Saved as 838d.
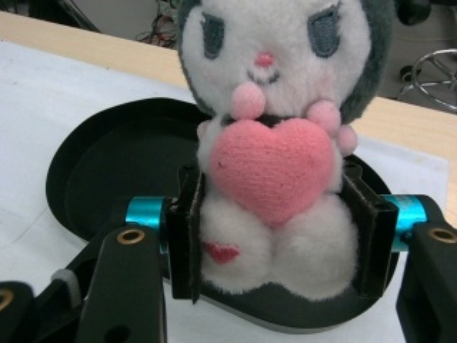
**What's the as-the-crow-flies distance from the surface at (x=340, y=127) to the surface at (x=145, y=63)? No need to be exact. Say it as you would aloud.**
forty centimetres

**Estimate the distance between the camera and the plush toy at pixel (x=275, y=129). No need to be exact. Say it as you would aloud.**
eight centimetres

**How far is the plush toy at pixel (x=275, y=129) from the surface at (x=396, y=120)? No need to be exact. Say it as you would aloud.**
thirty-one centimetres

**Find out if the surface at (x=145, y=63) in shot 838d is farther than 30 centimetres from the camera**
yes

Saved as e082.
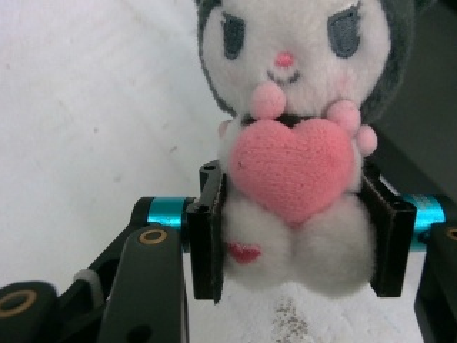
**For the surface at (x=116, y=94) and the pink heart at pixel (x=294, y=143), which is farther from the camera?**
the surface at (x=116, y=94)

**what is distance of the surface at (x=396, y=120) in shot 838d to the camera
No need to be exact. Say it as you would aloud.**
thirty-three centimetres

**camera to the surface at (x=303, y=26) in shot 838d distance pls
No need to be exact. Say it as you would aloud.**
eight centimetres

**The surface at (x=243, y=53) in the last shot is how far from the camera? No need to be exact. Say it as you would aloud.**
eight centimetres

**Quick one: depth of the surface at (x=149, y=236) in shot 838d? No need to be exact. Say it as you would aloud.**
seven centimetres

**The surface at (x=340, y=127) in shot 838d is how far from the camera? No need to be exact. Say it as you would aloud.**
nine centimetres

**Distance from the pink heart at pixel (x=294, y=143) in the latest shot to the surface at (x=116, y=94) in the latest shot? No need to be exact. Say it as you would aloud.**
fourteen centimetres

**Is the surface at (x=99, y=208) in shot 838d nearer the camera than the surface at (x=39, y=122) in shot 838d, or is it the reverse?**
the surface at (x=99, y=208) in shot 838d

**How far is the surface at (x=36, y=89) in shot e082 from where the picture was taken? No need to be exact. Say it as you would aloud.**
nineteen centimetres

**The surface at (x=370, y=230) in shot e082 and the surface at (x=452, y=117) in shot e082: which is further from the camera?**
the surface at (x=452, y=117) in shot e082

